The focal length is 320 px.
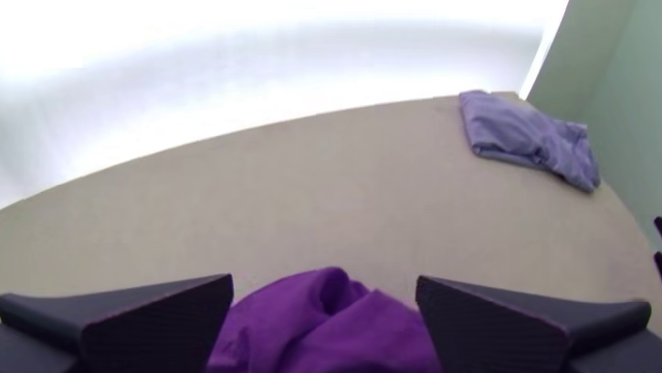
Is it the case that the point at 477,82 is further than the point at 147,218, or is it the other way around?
the point at 477,82

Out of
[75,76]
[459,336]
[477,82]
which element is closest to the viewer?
[459,336]

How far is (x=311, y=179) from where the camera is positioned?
1.298 feet

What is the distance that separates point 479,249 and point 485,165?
0.168m

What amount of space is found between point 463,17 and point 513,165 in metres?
0.312

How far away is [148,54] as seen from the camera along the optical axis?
33.6 centimetres

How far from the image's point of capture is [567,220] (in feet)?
1.323

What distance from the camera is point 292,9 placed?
393 millimetres

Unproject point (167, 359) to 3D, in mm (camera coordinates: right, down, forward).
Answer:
(-39, 41, 60)

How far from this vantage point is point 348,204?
376mm

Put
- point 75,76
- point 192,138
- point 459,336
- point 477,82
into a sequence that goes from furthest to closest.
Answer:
1. point 477,82
2. point 192,138
3. point 75,76
4. point 459,336

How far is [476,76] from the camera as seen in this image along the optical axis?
2.229 feet

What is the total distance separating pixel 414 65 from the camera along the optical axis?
0.570 meters

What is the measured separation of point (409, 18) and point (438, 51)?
11.6cm

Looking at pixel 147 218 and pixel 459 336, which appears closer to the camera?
pixel 459 336

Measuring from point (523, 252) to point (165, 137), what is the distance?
535 millimetres

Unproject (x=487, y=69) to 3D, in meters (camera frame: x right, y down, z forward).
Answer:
(0.389, -0.297, 0.680)

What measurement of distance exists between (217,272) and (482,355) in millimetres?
282

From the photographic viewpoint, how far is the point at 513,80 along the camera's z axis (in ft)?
2.533

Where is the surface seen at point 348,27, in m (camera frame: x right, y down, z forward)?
(0.028, -0.250, 0.453)

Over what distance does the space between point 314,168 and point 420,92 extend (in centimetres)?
35.1

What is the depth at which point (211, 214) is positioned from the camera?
34.3 centimetres

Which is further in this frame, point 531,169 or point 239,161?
point 531,169
